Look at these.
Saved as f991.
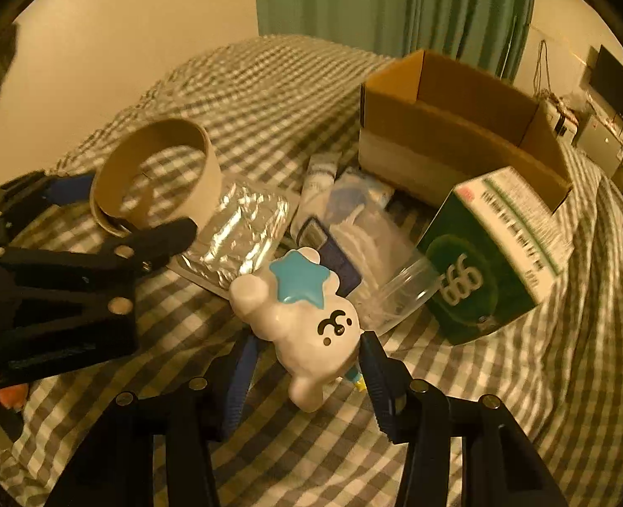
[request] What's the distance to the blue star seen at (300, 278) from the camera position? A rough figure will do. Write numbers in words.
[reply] Eleven centimetres
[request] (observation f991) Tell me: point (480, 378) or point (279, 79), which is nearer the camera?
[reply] Point (480, 378)
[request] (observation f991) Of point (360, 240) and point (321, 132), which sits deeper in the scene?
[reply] Point (321, 132)
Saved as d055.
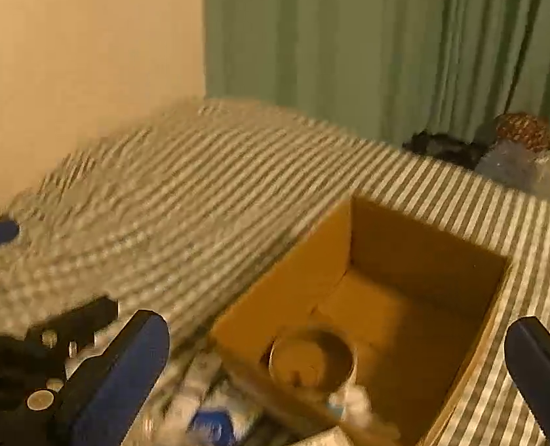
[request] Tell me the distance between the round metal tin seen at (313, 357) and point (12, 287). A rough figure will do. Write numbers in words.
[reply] Thirty-five centimetres
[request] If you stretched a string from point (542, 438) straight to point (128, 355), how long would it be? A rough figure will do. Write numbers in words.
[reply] Thirty-nine centimetres
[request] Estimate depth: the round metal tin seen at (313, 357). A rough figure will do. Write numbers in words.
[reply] Forty centimetres
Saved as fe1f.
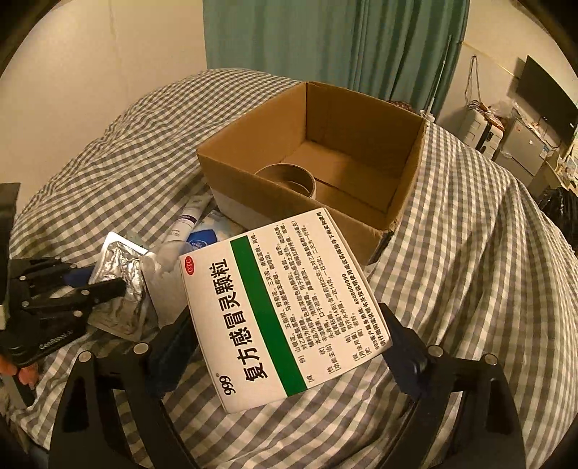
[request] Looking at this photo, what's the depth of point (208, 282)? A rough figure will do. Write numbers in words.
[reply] Nine centimetres
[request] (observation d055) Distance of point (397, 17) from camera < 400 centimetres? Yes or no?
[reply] Yes
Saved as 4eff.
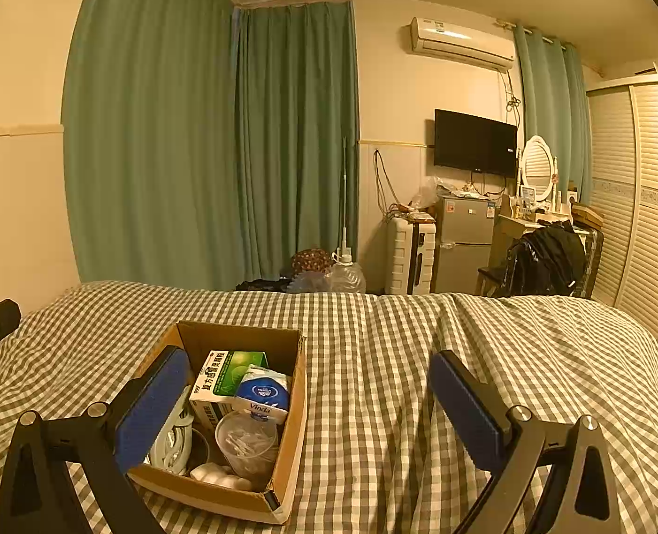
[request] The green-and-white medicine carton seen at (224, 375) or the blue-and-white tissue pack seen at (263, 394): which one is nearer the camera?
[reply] The blue-and-white tissue pack
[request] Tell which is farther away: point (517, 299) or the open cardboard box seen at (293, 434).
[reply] Point (517, 299)
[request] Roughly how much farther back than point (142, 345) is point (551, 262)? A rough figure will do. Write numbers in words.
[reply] Fifty-six centimetres
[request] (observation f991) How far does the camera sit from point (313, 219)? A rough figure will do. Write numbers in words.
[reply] Fifteen centimetres
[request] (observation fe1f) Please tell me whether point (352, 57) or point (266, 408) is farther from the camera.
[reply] Point (352, 57)
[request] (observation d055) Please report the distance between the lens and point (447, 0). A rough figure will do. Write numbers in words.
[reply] One hundred seventy-nine centimetres
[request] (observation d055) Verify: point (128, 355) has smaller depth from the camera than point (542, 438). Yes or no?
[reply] Yes
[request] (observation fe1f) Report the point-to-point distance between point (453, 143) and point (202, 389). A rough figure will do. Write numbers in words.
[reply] Sixty centimetres
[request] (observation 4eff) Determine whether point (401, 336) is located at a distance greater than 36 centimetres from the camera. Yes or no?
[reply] Yes
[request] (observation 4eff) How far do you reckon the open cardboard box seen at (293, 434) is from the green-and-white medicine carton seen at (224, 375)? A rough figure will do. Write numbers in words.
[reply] Twelve centimetres
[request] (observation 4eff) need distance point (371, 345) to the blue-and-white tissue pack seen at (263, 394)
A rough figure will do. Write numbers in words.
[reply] Twenty-six centimetres
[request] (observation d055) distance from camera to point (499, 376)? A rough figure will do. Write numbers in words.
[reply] Thirty-five centimetres
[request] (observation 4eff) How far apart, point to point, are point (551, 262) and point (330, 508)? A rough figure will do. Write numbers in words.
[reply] One hundred twenty-eight centimetres
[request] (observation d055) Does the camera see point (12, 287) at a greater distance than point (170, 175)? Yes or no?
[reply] No
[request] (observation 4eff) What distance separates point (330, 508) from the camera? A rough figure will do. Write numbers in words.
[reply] Twenty-two centimetres
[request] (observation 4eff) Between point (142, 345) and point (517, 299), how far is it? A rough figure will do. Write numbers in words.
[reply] Eighty-two centimetres
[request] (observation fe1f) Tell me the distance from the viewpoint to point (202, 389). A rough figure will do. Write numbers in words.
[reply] Fifteen centimetres
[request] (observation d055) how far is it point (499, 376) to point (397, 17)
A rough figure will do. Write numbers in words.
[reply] One hundred fifty-seven centimetres
